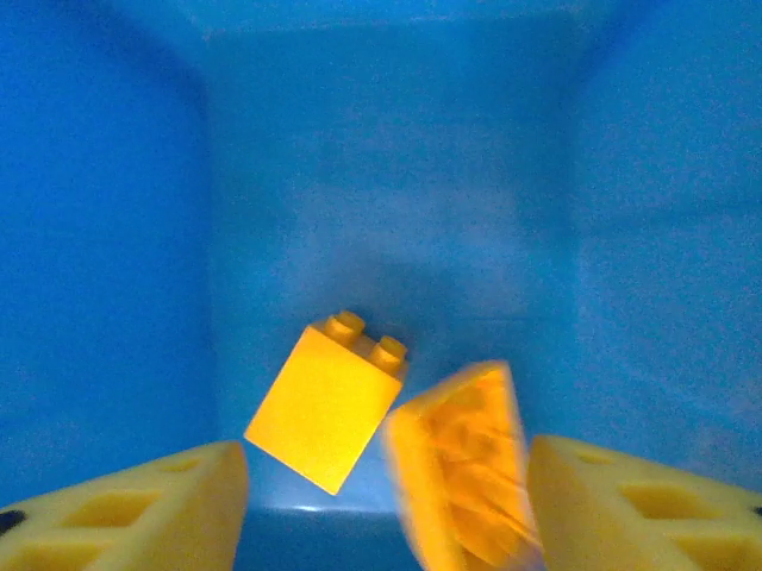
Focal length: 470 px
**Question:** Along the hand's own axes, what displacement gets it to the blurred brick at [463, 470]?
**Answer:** right 2.1 centimeters, then down 2.9 centimeters, then forward 2.4 centimeters

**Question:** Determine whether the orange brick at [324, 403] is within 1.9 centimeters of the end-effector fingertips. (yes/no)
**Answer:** no

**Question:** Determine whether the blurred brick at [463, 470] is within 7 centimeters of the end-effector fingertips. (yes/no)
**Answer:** yes

